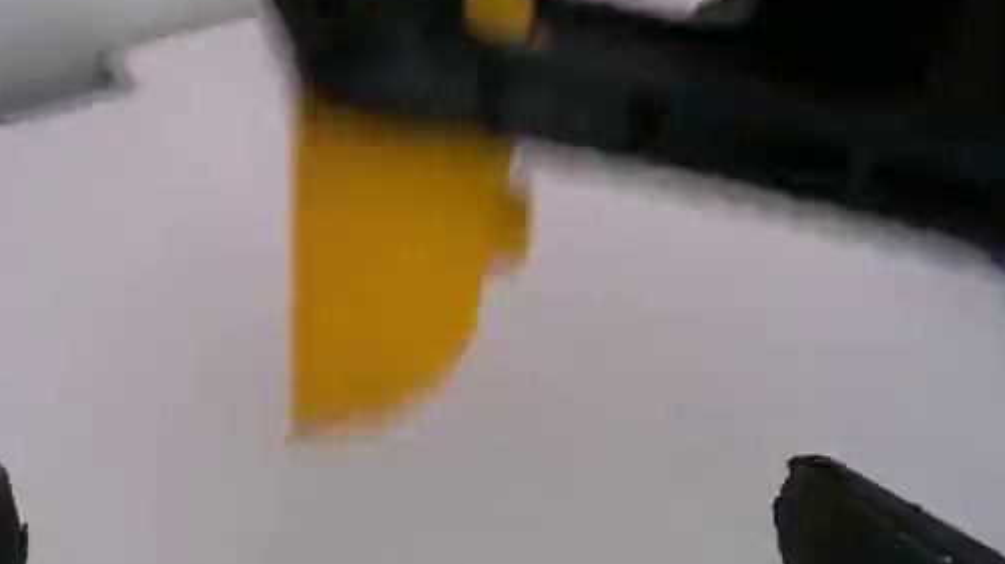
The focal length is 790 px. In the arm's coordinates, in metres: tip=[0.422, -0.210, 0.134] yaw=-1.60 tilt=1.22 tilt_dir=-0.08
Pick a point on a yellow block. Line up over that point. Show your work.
Yellow block: pixel (406, 209)
Spot straight below the gripper: below the image
Offset right in the image: about -0.005 m
Offset up in the image: about 0.013 m
Image right, in the arm's axes = (cos(yaw), sin(yaw)) = (cos(-1.60), sin(-1.60)) = (-0.029, -1.000)
Image up, in the arm's axes = (-sin(yaw), cos(yaw)) = (1.000, -0.029)
Move = offset right * image right + offset up * image up = -0.005 * (-0.029, -1.000) + 0.013 * (1.000, -0.029) = (0.013, 0.005) m
Target = tip + move = (0.422, -0.210) + (0.013, 0.005) = (0.435, -0.205) m
Distance to move = sqrt(0.013^2 + 0.005^2) = 0.014 m
Lined up to begin with (within 0.02 m)? 0.014 < 0.02, so yes
